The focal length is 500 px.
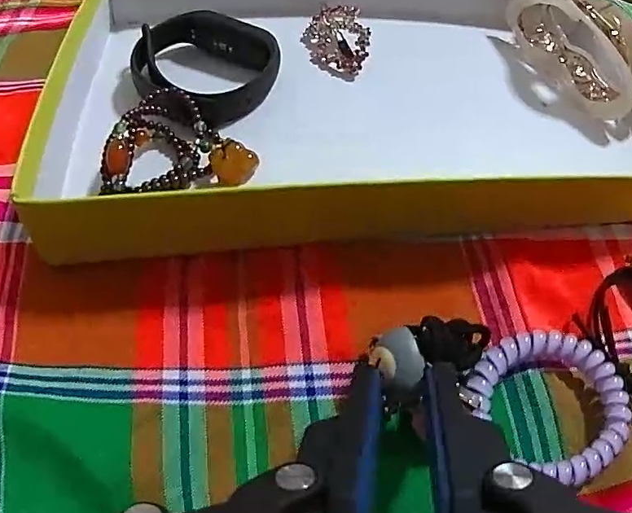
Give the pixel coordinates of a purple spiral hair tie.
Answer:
(542, 344)

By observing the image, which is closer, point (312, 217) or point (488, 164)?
point (312, 217)

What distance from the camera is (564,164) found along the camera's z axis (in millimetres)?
197

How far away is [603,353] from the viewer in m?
0.140

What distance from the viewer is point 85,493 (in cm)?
11.7

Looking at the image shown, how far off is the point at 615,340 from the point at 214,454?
0.450ft

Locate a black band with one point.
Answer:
(204, 57)

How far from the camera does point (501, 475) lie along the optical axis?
7.3cm

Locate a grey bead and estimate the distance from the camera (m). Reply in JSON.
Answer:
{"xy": [400, 350], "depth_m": 0.128}

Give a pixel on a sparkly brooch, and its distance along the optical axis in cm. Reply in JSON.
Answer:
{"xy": [339, 45], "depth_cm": 21.9}

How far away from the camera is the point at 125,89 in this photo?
198 millimetres

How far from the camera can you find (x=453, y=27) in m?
0.247

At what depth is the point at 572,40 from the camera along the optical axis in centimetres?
21.7

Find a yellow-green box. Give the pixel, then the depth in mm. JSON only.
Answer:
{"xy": [367, 212], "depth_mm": 151}

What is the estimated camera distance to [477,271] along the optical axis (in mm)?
164

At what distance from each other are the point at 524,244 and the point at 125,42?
0.203 meters

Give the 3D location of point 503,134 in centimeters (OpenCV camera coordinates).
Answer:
(8.0, -5.3, 20.2)

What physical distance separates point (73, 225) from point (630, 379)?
0.184 metres

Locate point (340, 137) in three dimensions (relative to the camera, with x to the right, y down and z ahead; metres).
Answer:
(0.009, -0.046, 0.191)

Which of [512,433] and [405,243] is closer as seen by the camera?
[512,433]

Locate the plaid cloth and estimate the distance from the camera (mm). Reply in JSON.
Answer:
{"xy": [82, 342], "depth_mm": 141}

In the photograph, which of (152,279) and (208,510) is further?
(152,279)

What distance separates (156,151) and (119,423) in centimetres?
9.8
